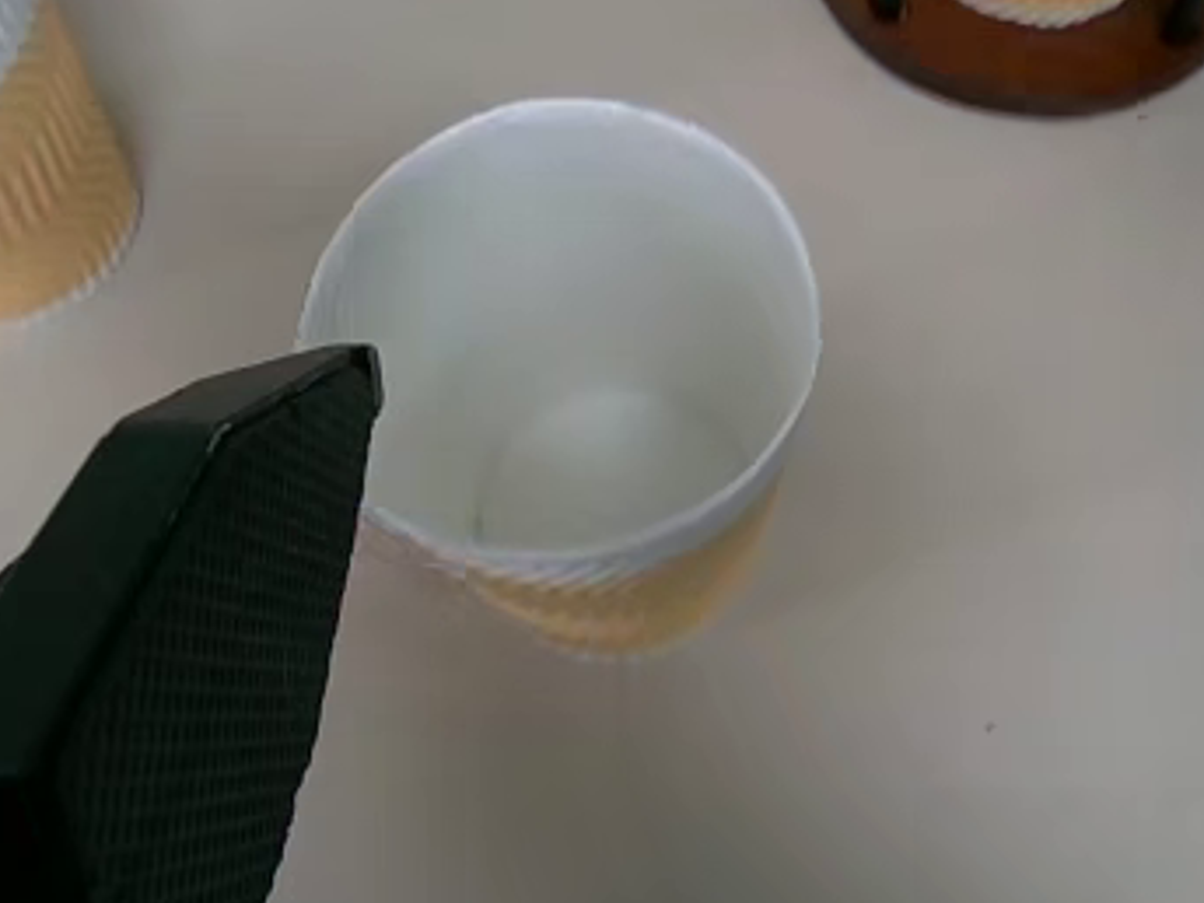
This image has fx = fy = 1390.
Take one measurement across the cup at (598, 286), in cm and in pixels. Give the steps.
Actual size ≈ 7.4 cm
Endpoints: (455, 573), (679, 125)
Size in pixels = sqrt((679 - 455)^2 + (573 - 125)^2) = 501 px
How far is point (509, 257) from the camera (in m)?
0.230
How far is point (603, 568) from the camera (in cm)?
18.5
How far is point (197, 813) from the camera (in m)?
0.071
